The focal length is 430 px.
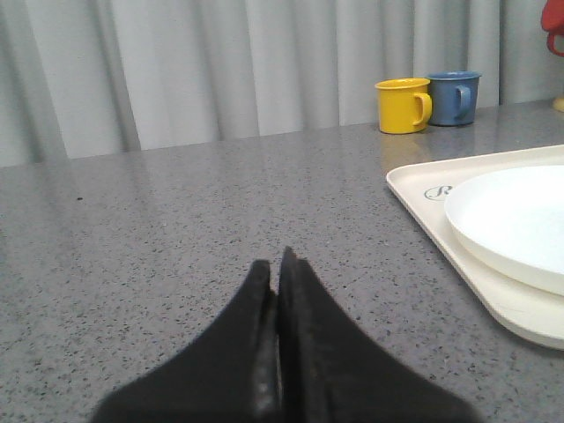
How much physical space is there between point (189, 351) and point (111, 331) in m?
0.224

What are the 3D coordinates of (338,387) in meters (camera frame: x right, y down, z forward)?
(0.008, 0.028, 0.061)

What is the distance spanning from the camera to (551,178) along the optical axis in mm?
373

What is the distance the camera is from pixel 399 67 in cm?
70.1

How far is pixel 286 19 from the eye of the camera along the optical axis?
2.157 ft

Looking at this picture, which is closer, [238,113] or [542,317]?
[542,317]

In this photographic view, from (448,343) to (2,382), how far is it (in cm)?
24.2

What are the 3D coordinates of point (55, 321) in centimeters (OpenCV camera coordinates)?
(-15.0, 8.5, 28.7)

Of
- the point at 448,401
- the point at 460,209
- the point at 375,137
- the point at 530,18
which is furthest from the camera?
the point at 530,18

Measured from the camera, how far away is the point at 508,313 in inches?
9.35

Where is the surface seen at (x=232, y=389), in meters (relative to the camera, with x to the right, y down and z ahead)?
(-0.007, 0.027, 0.060)

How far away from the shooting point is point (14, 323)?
0.957 ft

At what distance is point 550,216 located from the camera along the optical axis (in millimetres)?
329

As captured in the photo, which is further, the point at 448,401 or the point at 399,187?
the point at 399,187

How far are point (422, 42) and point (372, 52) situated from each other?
7.8cm

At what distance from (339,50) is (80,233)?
18.32 inches

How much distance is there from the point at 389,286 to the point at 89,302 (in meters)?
0.206

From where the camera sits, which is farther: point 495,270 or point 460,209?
point 460,209

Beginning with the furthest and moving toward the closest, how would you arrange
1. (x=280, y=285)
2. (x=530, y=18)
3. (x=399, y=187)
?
(x=530, y=18) > (x=399, y=187) > (x=280, y=285)

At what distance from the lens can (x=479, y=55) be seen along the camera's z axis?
0.690 metres

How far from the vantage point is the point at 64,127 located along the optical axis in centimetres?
69.2

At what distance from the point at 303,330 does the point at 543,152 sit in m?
0.461

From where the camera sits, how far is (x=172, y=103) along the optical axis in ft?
2.264
